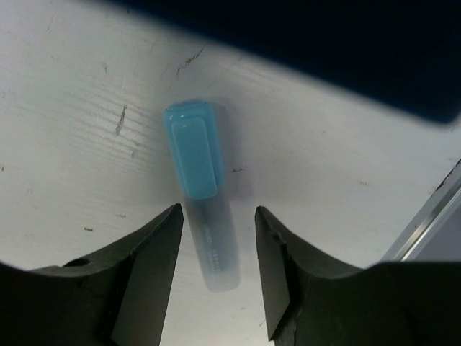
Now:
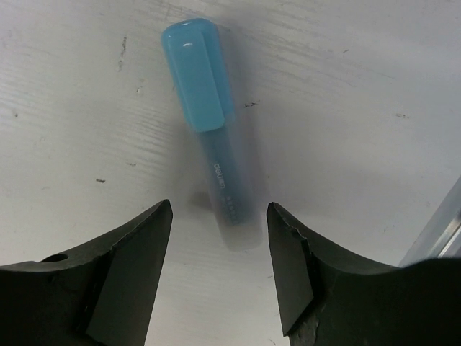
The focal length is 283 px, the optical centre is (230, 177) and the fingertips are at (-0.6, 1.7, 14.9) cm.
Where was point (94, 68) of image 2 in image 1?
[90, 131]
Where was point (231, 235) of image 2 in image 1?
[213, 280]
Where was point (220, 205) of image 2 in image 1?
[206, 258]
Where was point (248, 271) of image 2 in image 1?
[225, 306]
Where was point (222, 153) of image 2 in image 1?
[211, 216]
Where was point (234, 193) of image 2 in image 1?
[220, 248]
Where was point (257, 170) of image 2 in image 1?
[240, 224]
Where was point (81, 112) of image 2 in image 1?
[72, 169]
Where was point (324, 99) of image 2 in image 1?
[302, 168]
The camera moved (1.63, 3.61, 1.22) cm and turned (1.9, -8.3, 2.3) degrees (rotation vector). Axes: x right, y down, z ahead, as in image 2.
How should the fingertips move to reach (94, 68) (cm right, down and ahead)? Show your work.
In image 1: (90, 131)
Lens distortion: small
With the camera's turn undone = (90, 131) rotated by (-1.9, 8.3, -2.3) degrees = (137, 147)
Disparity in y = 147 − 68 = 79 px
Pixels from centre = 147 − 177 = -30 px
Depth = (focal length × move down − pixels from centre × move ahead) ÷ disparity = (283 × 3.61 − (-30) × 1.22) ÷ 79 = (1021.63 − (-36.6)) ÷ 79 = 1058.23 ÷ 79 = 13.4 cm
Right of the camera = (x − centre x) × depth ÷ focal length = (94 − 230) × 13.4 ÷ 283 = -6.4 cm
Down from the camera = (y − centre y) × depth ÷ focal length = (68 − 177) × 13.4 ÷ 283 = -5.2 cm
Offset = (right, down, depth) − fingertips = (-6.4, -5.2, 13.4) − (-0.6, 1.7, 14.9) = (-5.8, -6.9, -1.5) cm
If I closed now, would that point be between the fingertips? no
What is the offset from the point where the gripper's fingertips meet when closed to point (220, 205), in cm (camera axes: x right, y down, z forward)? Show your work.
In image 1: (206, 258)
Lens distortion: small
With the camera's turn undone = (206, 258) rotated by (-1.9, 8.3, -2.3) degrees = (251, 268)
Disparity in y = 268 − 205 = 63 px
Pixels from centre = 268 − 177 = 91 px
Depth = (focal length × move down − pixels from centre × move ahead) ÷ disparity = (283 × 3.61 − 91 × 1.22) ÷ 63 = (1021.63 − 111.02) ÷ 63 = 910.61 ÷ 63 = 14.5 cm
Right of the camera = (x − centre x) × depth ÷ focal length = (220 − 230) × 14.5 ÷ 283 = -0.5 cm
Down from the camera = (y − centre y) × depth ÷ focal length = (205 − 177) × 14.5 ÷ 283 = 1.4 cm
Offset = (right, down, depth) − fingertips = (-0.5, 1.4, 14.5) − (-0.6, 1.7, 14.9) = (0.1, -0.3, -0.4) cm
If I closed now, would that point be between the fingertips? yes
